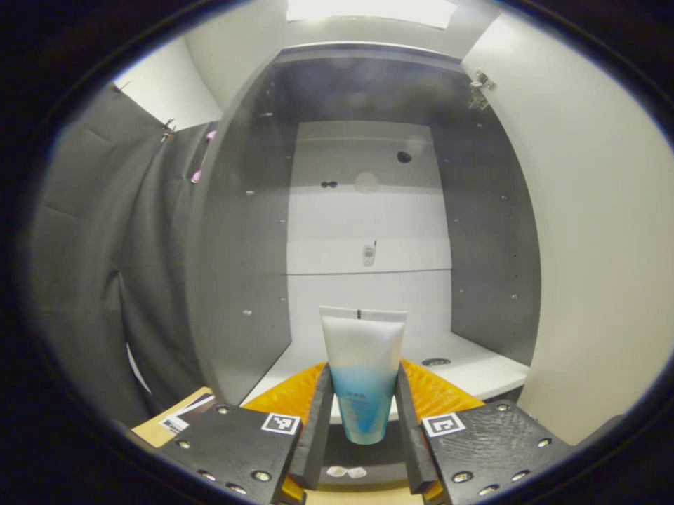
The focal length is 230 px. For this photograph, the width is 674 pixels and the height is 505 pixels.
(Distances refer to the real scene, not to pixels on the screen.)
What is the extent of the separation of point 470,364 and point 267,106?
1.875 ft

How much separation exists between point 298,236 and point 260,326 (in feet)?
0.853

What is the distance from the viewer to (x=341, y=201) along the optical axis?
1.689ft

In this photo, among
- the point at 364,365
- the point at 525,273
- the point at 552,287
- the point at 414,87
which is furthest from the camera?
the point at 414,87

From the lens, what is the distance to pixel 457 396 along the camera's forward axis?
0.247 ft

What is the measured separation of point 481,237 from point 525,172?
0.171 metres

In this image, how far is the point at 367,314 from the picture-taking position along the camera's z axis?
0.108 meters

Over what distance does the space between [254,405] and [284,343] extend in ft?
1.144

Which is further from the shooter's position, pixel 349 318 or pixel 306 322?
pixel 306 322

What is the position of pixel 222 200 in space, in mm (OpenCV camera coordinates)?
(-124, -63, 213)

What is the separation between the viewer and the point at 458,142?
1.289ft

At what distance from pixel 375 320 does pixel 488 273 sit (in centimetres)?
32.6

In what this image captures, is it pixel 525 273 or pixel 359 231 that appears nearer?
pixel 525 273

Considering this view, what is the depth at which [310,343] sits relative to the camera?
44.6 centimetres

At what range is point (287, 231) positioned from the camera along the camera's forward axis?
50.4cm

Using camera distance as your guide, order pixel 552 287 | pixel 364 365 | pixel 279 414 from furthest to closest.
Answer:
pixel 552 287
pixel 364 365
pixel 279 414

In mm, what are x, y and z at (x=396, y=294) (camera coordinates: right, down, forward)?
(129, 105, 471)

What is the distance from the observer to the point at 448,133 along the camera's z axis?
0.429m

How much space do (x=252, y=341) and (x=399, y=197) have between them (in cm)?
46.3

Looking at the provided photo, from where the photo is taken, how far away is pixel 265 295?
0.337m

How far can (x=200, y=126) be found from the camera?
2.957ft

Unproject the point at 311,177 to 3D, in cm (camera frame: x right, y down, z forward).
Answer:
(-6.7, -21.3, 53.0)
